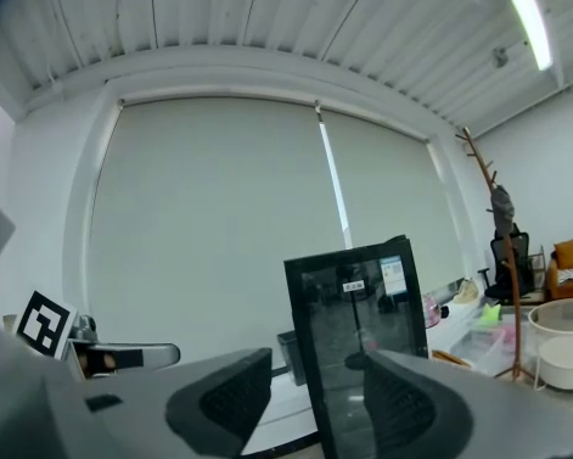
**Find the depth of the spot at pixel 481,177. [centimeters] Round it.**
Around 196 cm.

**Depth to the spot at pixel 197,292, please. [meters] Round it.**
It's 0.98 m away.

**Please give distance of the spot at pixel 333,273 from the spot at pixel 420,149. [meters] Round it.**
About 2.52 m apart.

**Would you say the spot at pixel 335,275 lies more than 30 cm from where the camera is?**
Yes

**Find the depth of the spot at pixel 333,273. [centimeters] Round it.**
The spot at pixel 333,273 sits about 48 cm away.

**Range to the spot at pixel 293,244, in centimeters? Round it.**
120 cm.

